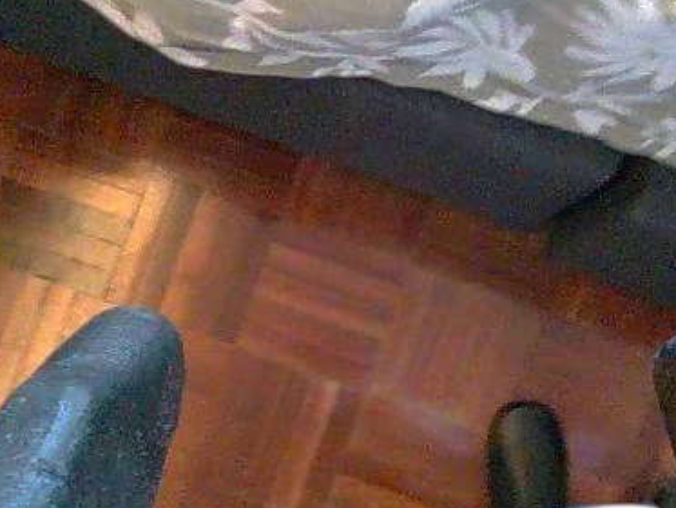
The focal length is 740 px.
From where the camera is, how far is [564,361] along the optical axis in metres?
0.681

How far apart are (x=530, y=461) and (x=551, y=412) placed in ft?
0.179

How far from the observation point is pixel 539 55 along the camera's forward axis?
0.360m

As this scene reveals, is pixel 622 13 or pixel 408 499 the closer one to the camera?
pixel 622 13

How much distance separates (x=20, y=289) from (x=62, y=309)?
0.141 ft

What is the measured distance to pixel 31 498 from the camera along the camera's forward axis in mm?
59

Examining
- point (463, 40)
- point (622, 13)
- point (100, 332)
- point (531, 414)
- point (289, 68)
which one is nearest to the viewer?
point (100, 332)

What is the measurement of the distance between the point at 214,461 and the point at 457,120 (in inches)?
15.31

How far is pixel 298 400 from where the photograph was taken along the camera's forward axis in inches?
26.60

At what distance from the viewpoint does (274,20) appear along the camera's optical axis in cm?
37.7

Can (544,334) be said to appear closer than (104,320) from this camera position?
No

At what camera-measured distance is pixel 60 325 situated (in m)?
0.680

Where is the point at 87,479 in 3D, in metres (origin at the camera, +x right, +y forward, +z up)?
(-0.023, 0.066, -0.021)

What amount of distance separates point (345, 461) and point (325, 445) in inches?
0.95

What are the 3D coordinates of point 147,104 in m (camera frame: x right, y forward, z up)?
(-0.180, 0.708, 0.140)

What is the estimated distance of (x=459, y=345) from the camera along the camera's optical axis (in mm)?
683

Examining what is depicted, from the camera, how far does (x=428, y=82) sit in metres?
0.423
